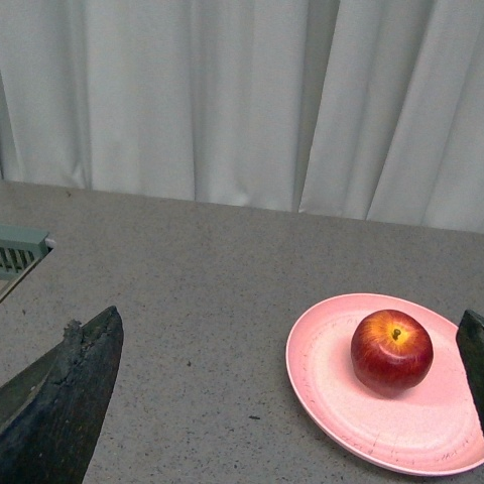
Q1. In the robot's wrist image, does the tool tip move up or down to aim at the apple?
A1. down

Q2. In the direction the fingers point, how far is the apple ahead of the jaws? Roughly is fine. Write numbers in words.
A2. twenty-one centimetres

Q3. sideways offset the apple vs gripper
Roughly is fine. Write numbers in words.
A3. right by thirteen centimetres

